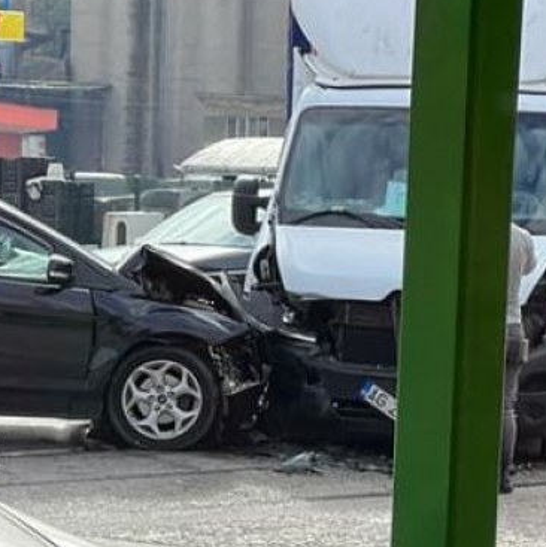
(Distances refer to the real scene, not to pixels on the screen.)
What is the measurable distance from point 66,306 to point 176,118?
58894 millimetres

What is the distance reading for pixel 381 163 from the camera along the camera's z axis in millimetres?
11807

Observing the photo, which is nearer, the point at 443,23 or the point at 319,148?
the point at 443,23

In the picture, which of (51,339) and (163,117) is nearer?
(51,339)

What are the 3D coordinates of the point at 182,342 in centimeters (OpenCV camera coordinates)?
(-57, 43, 1134)

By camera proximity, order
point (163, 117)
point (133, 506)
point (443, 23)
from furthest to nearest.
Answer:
point (163, 117)
point (133, 506)
point (443, 23)

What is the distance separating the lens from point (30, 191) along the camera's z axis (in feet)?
99.8

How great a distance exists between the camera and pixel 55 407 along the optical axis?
11250 millimetres

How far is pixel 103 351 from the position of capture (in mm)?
11245

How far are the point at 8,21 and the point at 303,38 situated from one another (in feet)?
26.8

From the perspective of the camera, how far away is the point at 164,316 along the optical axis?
11332 millimetres

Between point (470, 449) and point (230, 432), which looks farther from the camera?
point (230, 432)

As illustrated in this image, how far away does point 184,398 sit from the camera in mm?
11356

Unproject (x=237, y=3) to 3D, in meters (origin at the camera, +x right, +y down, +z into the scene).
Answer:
(-1.34, -10.28, 69.00)

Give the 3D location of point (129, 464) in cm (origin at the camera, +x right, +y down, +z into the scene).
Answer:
(-87, 116, 1091)

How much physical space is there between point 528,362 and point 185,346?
7.01ft

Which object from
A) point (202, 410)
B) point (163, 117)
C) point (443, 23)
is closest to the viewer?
point (443, 23)

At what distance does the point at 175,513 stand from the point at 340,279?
7.08 ft

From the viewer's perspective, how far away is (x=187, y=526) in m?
9.10

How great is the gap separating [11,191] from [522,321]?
21017mm

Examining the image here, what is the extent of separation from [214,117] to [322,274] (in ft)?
189

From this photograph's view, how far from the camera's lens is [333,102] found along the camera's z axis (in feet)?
39.6

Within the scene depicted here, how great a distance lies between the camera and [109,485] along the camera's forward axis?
10.2 m
